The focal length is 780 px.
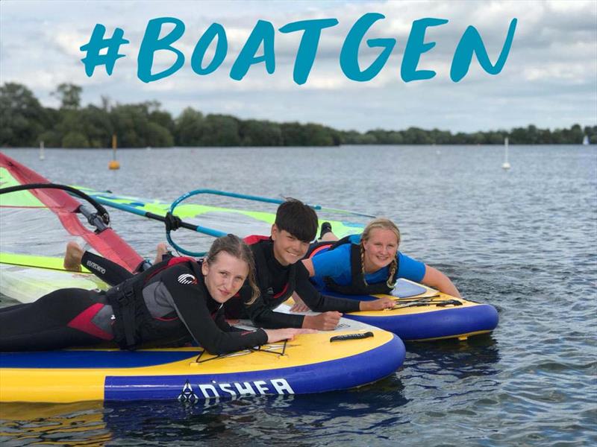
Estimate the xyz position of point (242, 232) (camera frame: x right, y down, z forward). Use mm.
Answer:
(-803, 135, 11273)

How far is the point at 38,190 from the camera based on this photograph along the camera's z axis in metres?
10.4

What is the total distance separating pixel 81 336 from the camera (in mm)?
5504

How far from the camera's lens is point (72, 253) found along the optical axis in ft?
26.1

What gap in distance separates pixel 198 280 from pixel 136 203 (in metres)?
6.49

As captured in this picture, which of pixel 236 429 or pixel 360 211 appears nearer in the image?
pixel 236 429

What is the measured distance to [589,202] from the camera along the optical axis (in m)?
24.8

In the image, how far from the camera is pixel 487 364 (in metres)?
6.64

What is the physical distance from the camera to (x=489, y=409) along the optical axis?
564cm

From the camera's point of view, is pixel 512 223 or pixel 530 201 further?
pixel 530 201

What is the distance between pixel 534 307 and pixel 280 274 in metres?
3.89

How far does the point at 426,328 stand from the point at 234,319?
5.83 ft

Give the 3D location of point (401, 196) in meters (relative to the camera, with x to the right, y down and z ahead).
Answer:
(3.63, -0.96, 27.61)

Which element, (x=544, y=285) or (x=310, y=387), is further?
(x=544, y=285)

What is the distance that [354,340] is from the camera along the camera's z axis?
602 centimetres

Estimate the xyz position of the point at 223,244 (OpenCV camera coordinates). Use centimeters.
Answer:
(-50, 14, 520)

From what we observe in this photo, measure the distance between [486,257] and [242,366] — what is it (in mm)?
7759

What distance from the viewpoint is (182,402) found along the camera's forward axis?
17.7ft

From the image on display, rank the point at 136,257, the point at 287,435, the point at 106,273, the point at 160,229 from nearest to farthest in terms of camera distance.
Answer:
the point at 287,435
the point at 106,273
the point at 136,257
the point at 160,229

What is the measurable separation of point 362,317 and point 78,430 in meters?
2.84

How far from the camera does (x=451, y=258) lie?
40.4 feet

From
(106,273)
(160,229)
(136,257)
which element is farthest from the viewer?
(160,229)

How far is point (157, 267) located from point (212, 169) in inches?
1938
